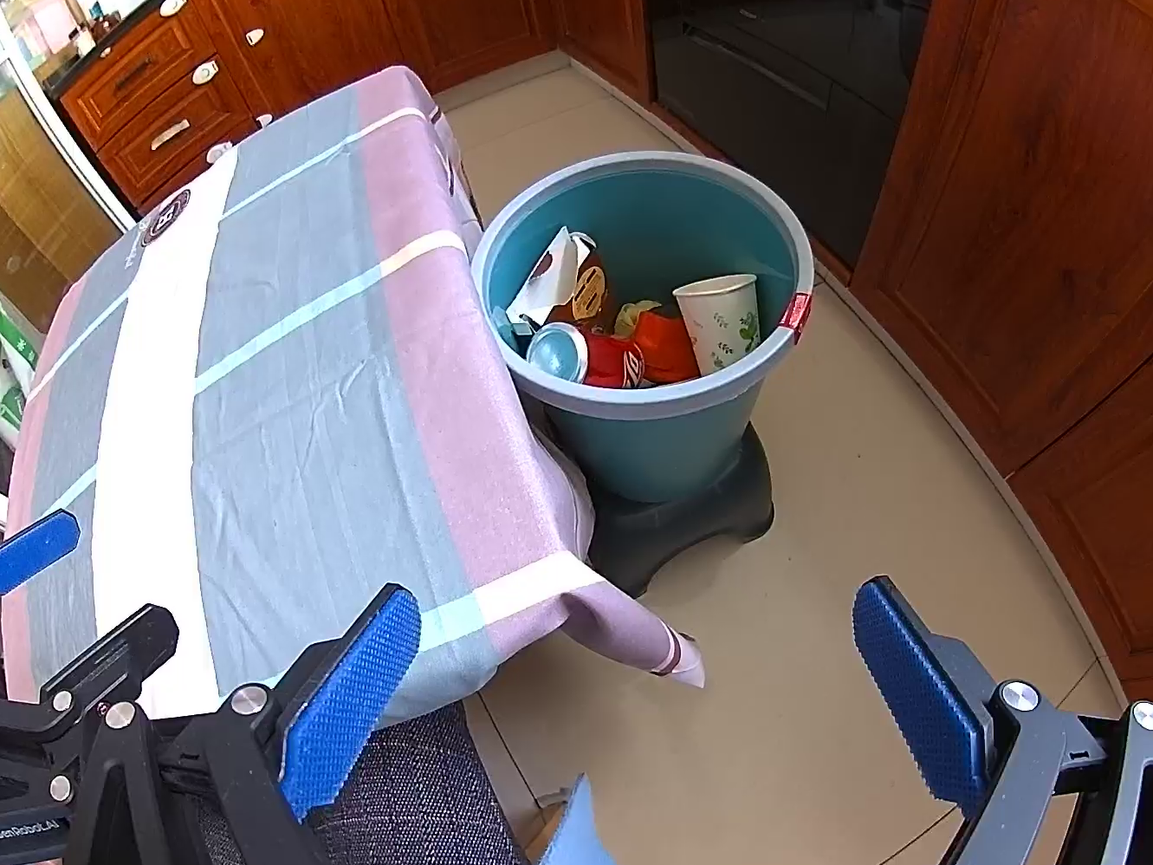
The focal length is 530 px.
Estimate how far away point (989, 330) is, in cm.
52.2
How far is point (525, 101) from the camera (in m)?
1.182
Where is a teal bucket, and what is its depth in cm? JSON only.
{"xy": [670, 221], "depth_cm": 43.0}
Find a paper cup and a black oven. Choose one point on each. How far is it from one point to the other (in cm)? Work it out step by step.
Paper cup: pixel (719, 311), depth ≈ 39.6 cm
Black oven: pixel (786, 3), depth ≈ 49.1 cm
Gap in the image plane ≈ 47.5 cm
Depth gap = 49.1 − 39.6 = 9.5 cm
Distance = √(gap in the image plane² + depth gap²) = √(47.5² + 9.5²) = 48.4 cm
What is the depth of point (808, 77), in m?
0.558
